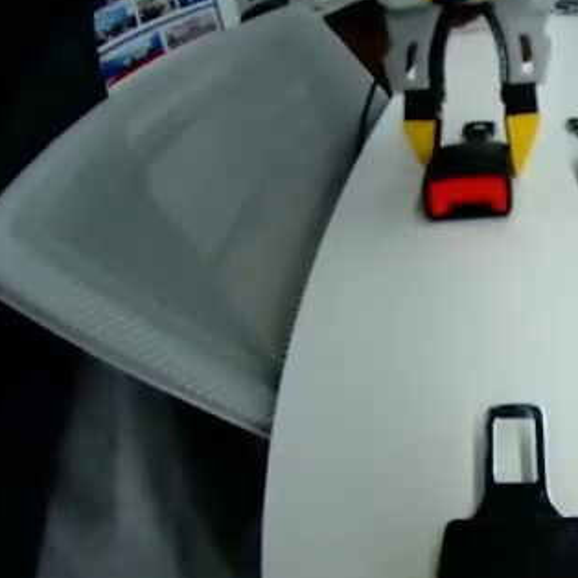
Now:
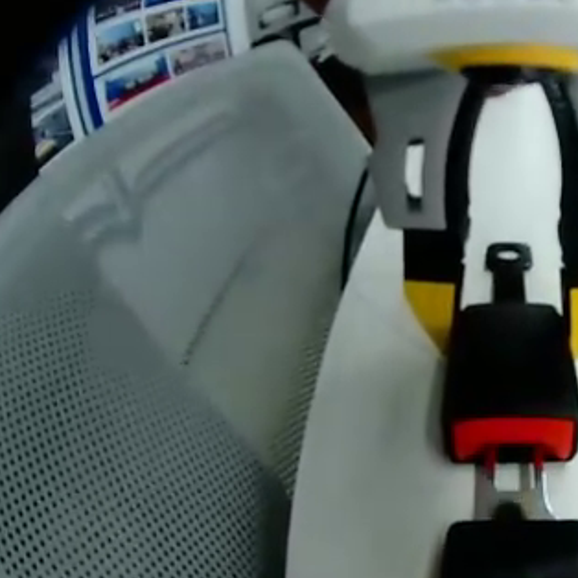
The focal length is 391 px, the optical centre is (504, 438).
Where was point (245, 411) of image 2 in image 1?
[281, 223]
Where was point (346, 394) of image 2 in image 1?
[358, 202]
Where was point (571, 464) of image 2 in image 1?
[507, 226]
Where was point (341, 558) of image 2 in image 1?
[345, 278]
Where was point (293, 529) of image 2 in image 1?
[312, 271]
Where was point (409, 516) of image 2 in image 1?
[396, 249]
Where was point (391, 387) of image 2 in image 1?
[389, 195]
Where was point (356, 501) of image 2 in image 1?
[360, 248]
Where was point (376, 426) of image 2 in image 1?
[378, 213]
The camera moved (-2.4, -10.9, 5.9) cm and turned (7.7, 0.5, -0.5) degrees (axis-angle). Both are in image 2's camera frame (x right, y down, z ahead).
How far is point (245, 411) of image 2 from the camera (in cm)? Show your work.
Same point in image 1: (281, 223)
Lens distortion: too large to triangulate
Depth by eye: about 16.9 cm
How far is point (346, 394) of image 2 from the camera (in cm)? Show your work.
Same point in image 1: (358, 202)
Lens distortion: too large to triangulate
Depth by eye: about 17.5 cm
